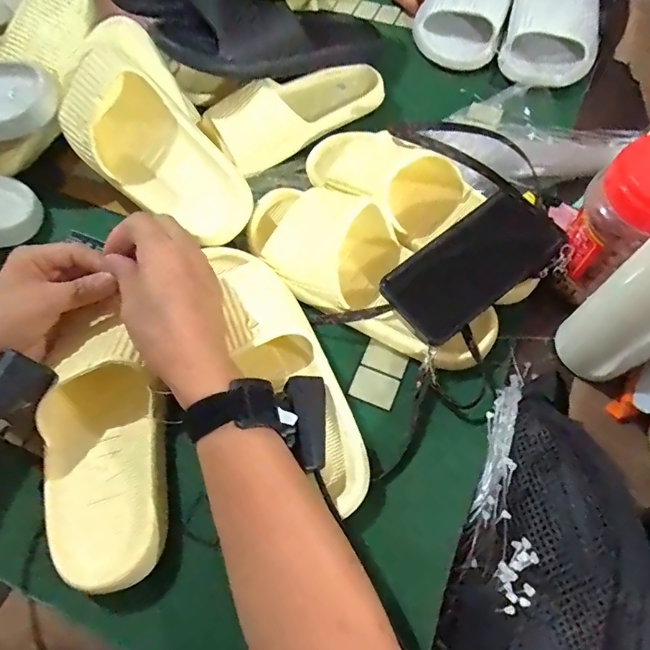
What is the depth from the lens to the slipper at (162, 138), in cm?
44.1
